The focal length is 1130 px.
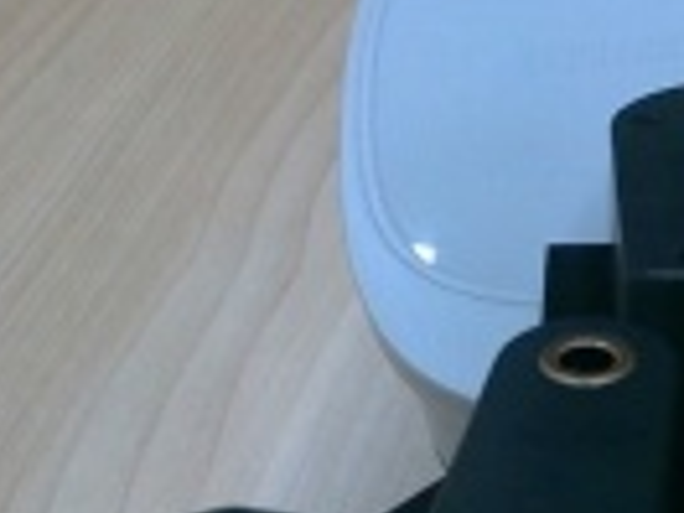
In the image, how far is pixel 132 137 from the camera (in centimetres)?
32.5

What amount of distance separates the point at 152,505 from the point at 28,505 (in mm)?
27

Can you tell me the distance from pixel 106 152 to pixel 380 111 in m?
0.200

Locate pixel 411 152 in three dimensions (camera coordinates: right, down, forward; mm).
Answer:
(8, -12, 128)

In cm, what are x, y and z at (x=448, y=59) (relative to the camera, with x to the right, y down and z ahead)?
(1.3, -2.4, 13.7)

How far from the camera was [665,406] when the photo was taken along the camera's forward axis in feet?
0.231

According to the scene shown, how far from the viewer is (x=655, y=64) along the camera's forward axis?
128 mm

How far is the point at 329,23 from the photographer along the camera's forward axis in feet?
1.103

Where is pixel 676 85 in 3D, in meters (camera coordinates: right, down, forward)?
(0.038, -0.020, 0.124)

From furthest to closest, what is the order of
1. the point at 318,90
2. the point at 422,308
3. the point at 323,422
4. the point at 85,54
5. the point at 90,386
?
the point at 85,54 → the point at 318,90 → the point at 90,386 → the point at 323,422 → the point at 422,308

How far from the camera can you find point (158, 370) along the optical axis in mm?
273

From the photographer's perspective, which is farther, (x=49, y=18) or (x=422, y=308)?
(x=49, y=18)

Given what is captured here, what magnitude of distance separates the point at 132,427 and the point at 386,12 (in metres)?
0.146

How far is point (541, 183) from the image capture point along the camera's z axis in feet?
0.396

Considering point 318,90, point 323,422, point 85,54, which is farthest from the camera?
point 85,54

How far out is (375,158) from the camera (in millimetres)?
130

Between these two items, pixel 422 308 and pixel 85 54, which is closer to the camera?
pixel 422 308

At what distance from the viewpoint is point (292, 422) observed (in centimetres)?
25.4

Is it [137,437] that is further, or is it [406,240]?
[137,437]

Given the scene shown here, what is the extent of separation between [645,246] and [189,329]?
0.201 metres

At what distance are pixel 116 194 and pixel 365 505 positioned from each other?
0.118m

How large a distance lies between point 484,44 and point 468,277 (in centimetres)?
3.6

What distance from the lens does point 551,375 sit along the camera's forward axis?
7.6cm
